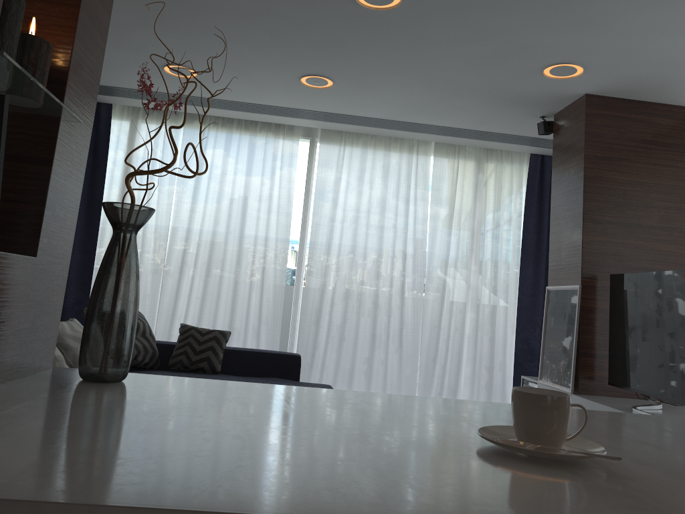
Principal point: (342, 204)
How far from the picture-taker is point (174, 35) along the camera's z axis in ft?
12.6

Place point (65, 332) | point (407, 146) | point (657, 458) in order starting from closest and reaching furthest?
point (657, 458), point (65, 332), point (407, 146)

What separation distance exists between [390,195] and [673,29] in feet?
9.72

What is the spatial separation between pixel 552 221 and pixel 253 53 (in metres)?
2.52

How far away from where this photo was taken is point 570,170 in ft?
14.0

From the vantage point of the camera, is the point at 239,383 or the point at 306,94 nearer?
the point at 239,383

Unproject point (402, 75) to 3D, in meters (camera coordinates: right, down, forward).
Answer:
(0.42, -0.90, 4.14)

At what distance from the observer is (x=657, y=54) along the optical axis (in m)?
3.48

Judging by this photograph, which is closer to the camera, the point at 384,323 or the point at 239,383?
the point at 239,383

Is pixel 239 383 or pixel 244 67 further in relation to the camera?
pixel 244 67

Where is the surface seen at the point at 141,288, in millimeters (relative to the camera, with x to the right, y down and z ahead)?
(-1807, 753, 5311)

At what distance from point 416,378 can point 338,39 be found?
321 cm

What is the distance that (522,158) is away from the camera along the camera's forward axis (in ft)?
19.0

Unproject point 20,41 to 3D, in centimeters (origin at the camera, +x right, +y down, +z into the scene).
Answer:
(-56, -29, 103)

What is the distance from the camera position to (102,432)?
0.75 m

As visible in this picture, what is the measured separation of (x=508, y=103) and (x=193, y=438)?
4.15m

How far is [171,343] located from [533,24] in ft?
11.5

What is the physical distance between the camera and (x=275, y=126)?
566 centimetres

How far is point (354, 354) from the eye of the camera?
5.36m

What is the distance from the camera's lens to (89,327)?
6314 mm

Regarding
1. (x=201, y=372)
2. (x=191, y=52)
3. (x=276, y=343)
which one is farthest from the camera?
(x=276, y=343)

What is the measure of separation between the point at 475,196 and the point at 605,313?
6.49 ft

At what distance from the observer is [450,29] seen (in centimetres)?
341
